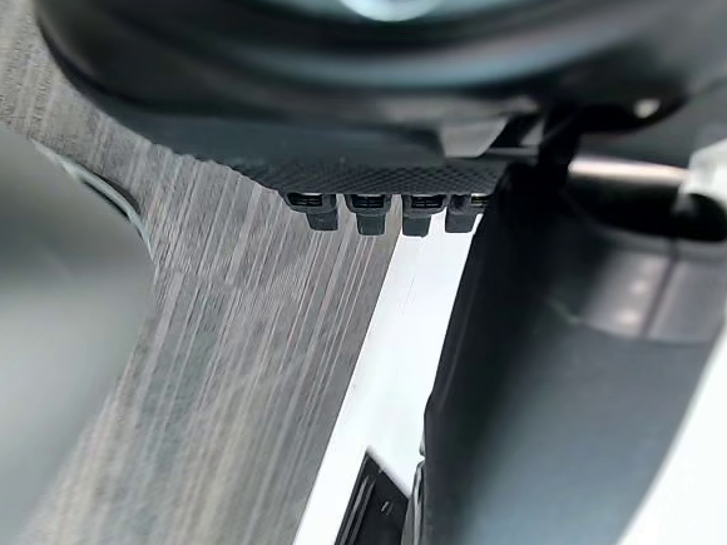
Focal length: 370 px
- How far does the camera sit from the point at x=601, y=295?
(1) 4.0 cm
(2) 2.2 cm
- 1
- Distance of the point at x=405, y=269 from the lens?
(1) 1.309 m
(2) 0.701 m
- 2
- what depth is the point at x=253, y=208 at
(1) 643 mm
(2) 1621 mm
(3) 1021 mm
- 1
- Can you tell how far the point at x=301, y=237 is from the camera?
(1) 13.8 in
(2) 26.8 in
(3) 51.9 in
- 2
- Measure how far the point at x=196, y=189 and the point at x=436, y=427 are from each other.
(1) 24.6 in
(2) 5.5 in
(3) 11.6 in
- 1
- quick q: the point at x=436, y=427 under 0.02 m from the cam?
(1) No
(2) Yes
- 1
